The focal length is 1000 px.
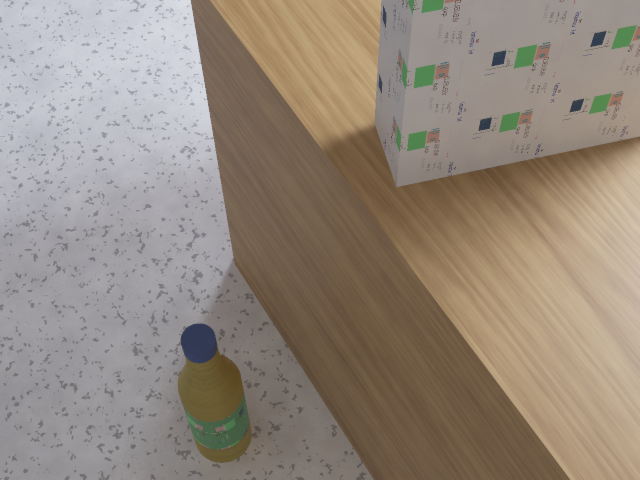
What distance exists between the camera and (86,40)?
1347mm

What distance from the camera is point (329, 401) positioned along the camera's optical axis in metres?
1.044

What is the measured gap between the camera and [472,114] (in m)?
0.614

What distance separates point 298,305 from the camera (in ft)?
3.168

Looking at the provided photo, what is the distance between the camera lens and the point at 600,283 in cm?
62.4

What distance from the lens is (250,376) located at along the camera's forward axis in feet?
3.571

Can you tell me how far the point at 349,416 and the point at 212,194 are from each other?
0.358 meters

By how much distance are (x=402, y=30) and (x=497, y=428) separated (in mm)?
253

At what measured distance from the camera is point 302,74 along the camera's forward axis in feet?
2.347

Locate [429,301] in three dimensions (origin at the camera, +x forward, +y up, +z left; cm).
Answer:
(63.0, -3.9, -6.9)

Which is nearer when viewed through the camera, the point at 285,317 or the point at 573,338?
the point at 573,338

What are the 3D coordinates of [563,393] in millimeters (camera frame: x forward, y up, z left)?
(586, -90, -142)

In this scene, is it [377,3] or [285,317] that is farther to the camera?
[285,317]

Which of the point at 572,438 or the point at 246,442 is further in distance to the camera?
the point at 246,442

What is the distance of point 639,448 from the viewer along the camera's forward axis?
56.8cm

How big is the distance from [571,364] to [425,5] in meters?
0.230

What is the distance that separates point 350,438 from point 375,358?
10.05 inches
